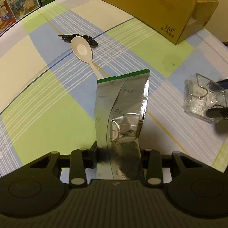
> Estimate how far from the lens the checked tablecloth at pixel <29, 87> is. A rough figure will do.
21 cm
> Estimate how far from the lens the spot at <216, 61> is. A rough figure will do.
25 cm
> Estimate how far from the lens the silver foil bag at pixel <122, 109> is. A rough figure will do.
13 cm
